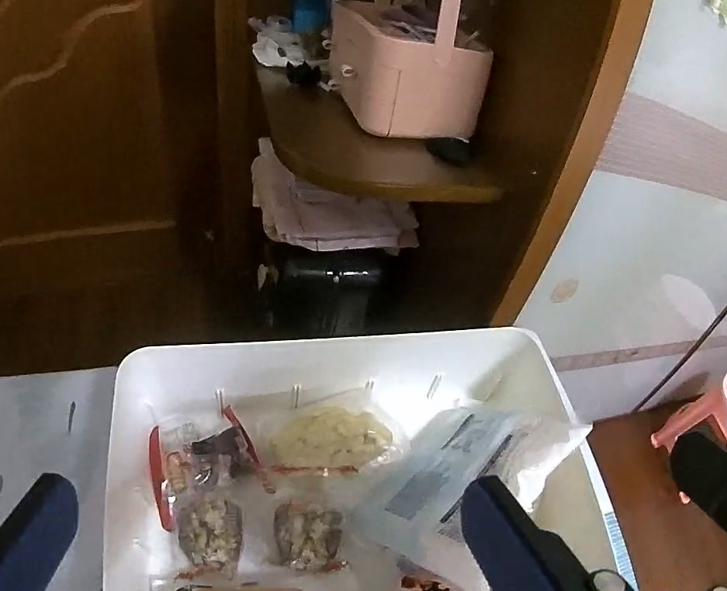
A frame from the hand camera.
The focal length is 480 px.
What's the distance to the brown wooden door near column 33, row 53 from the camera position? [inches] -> 30.1
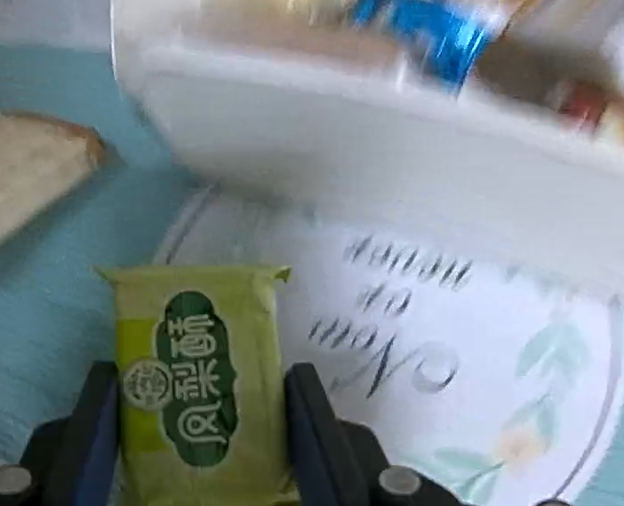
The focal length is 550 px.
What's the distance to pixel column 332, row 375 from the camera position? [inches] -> 8.0
